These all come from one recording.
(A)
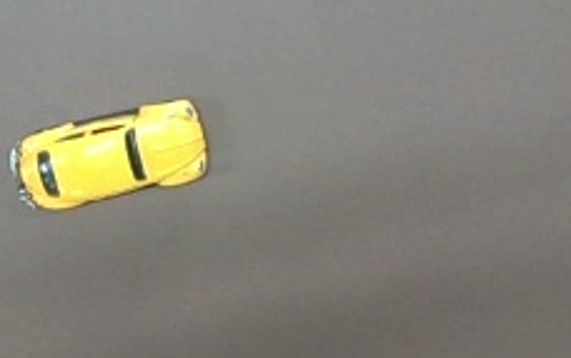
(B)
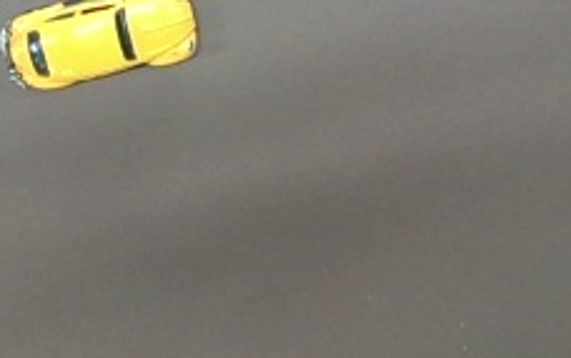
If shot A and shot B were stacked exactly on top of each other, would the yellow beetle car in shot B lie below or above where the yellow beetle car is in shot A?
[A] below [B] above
[B] above
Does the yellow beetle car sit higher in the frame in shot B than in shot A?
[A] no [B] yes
[B] yes
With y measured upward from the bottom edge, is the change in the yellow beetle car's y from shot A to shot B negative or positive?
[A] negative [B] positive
[B] positive
